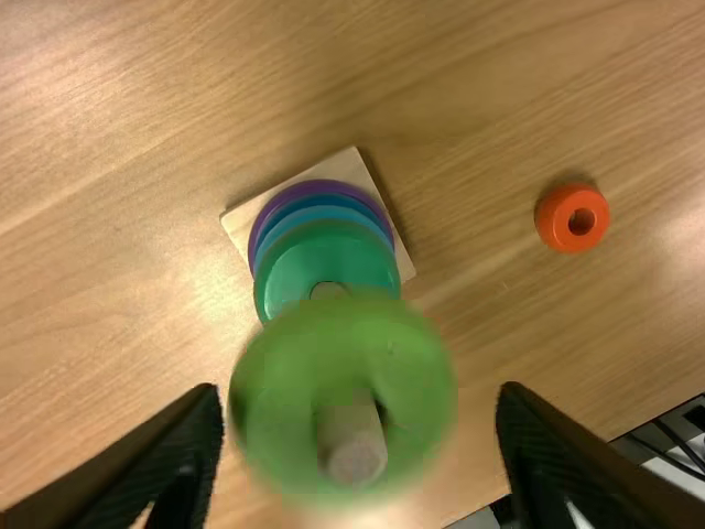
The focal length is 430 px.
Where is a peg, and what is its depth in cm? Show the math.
Pixel: (355, 457)
Opposite edges: (350, 404), (353, 487)
Span in the image = √((353 - 350)² + (487 - 404)²) = 83 px
Actual span ≈ 1.6 cm
Distance = focal length × actual span / span in the image = 430 × 1.6 / 83 = 8.3 cm
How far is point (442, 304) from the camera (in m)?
0.284
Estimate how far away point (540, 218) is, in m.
0.268
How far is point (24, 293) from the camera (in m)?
0.246
